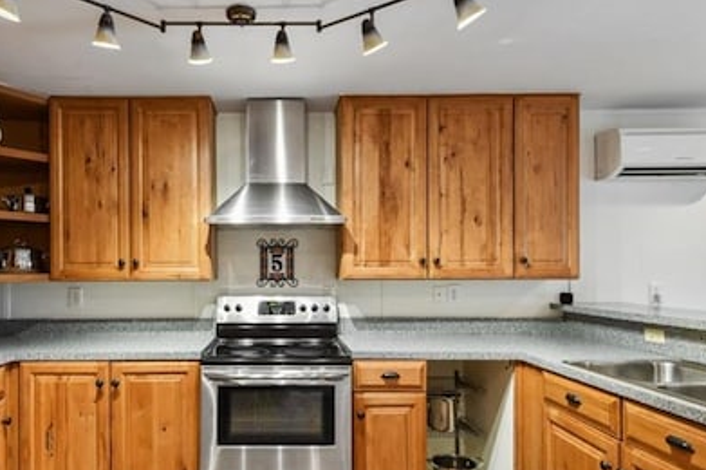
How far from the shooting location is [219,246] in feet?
10.5

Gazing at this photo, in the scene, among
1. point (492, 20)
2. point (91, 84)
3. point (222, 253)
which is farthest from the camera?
point (222, 253)

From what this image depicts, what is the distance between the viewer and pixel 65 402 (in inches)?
91.4

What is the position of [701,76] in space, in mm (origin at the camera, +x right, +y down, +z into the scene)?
(1842, -838, 3078)

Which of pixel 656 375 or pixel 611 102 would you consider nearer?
pixel 656 375

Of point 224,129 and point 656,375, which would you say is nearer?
point 656,375

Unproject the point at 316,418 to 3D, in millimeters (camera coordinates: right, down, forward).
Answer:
(-196, 937, 2493)

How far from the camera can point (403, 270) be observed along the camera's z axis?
3.06 meters

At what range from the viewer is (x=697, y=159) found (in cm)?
339

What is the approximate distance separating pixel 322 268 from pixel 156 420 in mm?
1392

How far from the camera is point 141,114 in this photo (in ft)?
9.41

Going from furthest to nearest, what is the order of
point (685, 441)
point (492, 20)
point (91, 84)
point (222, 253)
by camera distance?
point (222, 253) > point (91, 84) > point (492, 20) > point (685, 441)

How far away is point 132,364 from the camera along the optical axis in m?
2.40

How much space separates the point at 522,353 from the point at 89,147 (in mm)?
2658

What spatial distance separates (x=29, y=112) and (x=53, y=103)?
24cm

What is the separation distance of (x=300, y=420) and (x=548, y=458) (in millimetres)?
1180

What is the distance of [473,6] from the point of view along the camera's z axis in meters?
1.76

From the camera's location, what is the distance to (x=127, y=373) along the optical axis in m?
2.39

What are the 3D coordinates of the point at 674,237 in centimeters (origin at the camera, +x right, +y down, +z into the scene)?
(206, 4, 363)

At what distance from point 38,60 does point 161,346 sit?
61.8 inches

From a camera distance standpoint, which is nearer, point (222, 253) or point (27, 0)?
point (27, 0)

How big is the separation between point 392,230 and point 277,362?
1080mm

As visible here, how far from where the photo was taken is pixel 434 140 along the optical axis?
3118 millimetres
